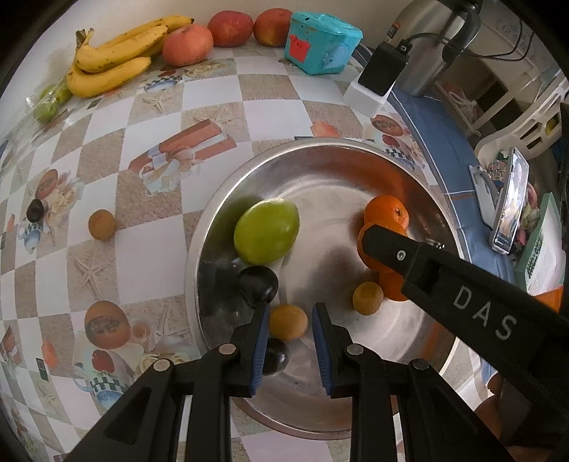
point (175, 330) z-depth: 0.14 metres
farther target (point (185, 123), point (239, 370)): Point (185, 123)
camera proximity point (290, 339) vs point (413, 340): Point (290, 339)
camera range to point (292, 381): 0.14 metres
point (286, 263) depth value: 0.16 metres
